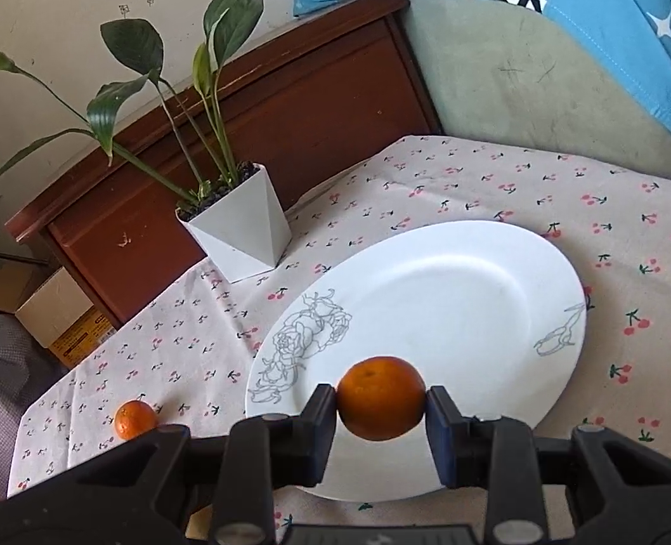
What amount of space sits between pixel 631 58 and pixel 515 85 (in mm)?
146

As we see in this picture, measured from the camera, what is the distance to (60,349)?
1.962 feet

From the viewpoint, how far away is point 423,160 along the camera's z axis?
473mm

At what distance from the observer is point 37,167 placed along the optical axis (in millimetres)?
743

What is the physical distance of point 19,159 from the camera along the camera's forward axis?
0.348 metres

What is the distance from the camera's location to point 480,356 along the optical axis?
236 millimetres

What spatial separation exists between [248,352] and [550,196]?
24.9cm

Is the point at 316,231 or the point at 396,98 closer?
the point at 316,231

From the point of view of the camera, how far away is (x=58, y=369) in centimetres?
61.4

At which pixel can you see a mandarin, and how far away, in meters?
(382,398), 0.133 meters

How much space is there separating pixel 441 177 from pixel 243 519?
1.297 ft

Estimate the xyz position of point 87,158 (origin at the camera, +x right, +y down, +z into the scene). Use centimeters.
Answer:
(-24.3, -11.1, 40.7)

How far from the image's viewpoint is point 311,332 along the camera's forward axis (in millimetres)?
315

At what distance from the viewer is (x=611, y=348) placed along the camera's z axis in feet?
0.663

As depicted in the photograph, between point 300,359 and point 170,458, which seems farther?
point 300,359

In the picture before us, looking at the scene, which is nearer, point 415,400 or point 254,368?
point 415,400

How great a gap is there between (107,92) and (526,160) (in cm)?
32.4

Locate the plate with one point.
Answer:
[480, 290]

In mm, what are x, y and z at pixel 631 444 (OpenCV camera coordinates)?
(55, 32, 71)
